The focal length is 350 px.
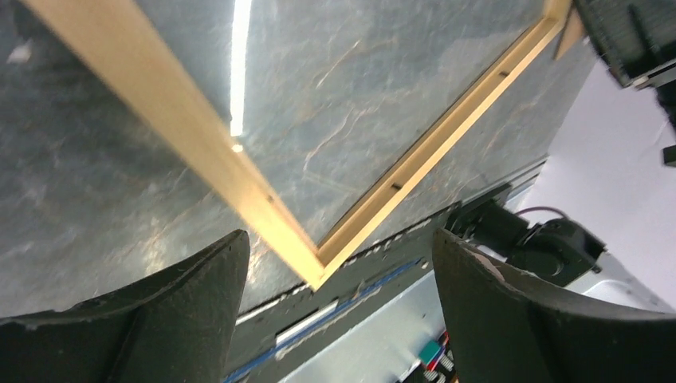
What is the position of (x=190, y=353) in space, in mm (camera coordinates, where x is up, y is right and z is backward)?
(-43, -41, -91)

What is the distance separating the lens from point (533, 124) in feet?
1.611

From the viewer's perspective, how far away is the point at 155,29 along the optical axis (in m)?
0.109

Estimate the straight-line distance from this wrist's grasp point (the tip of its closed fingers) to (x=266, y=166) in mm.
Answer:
54

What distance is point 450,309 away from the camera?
0.122 m

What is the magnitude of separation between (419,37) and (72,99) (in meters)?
0.177

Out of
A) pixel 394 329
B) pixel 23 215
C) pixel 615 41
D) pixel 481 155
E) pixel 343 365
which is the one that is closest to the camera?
pixel 23 215

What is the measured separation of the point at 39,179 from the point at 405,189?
0.703 ft

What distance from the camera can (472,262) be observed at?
0.335ft

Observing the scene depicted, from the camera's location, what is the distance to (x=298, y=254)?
21.8cm

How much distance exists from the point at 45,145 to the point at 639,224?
81.0 cm

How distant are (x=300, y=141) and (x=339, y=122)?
0.027 m

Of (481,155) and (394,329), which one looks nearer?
(481,155)

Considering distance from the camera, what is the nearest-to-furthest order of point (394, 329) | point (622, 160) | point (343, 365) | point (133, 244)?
point (133, 244)
point (343, 365)
point (394, 329)
point (622, 160)

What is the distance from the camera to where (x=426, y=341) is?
0.795 metres

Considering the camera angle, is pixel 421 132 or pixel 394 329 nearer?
pixel 421 132

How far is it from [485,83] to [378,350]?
41.1 centimetres

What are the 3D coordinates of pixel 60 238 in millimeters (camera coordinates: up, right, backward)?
(-16, -101, -122)

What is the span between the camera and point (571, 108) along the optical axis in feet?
2.014

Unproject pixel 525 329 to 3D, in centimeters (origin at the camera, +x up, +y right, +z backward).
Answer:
(-2.9, 3.8, -7.2)

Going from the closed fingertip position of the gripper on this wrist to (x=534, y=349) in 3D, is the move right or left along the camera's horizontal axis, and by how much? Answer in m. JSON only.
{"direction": "right", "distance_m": 0.041}

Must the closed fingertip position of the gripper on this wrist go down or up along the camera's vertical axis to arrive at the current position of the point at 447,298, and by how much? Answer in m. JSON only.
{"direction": "down", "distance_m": 0.020}

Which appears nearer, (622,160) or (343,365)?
(343,365)

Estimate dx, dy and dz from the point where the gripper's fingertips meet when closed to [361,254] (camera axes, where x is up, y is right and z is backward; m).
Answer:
(-0.036, 0.018, -0.157)

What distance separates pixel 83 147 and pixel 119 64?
30mm

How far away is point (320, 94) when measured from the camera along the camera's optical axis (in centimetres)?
17.5

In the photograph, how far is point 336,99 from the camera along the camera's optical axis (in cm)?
18.4
